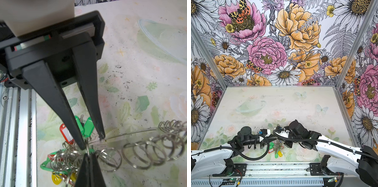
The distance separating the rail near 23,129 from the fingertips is twenty-one centimetres.
